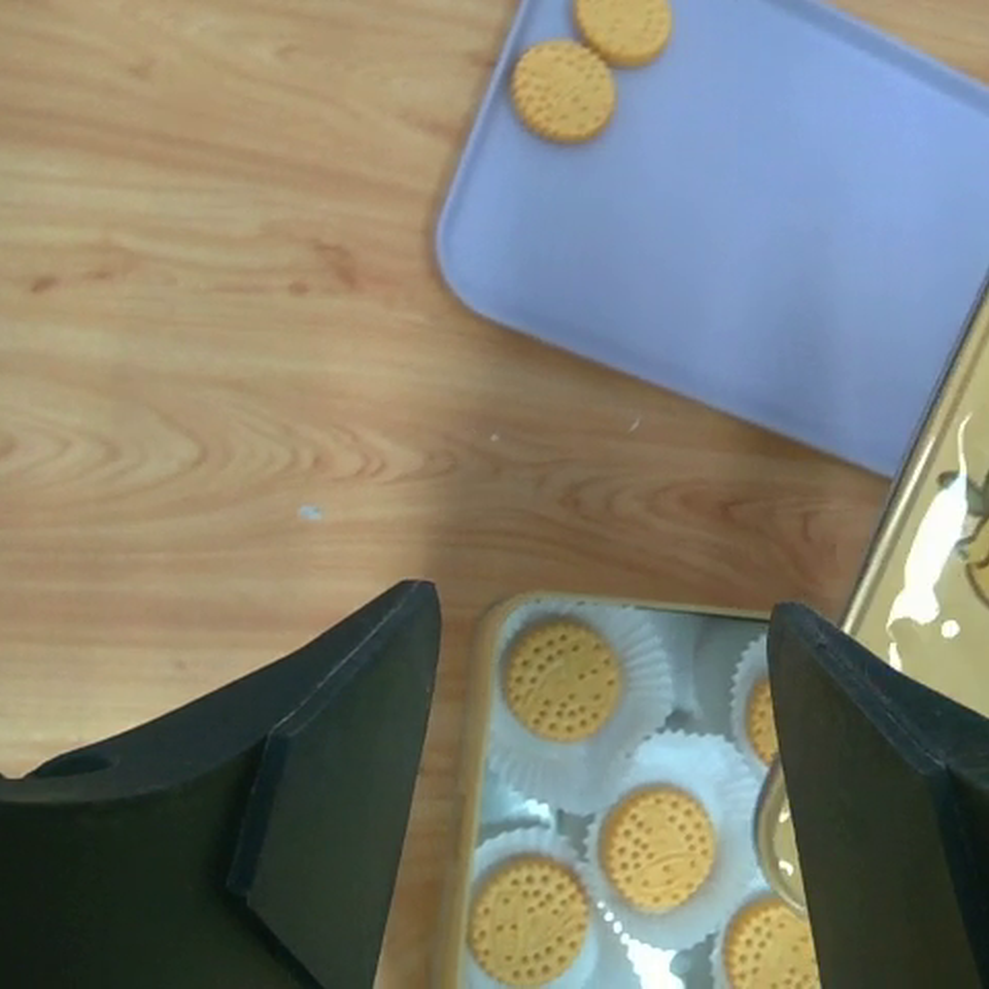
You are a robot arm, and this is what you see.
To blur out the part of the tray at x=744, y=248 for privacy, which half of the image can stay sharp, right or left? left
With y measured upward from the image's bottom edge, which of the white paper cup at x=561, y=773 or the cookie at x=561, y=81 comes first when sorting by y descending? the cookie
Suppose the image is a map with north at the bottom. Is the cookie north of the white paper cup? no
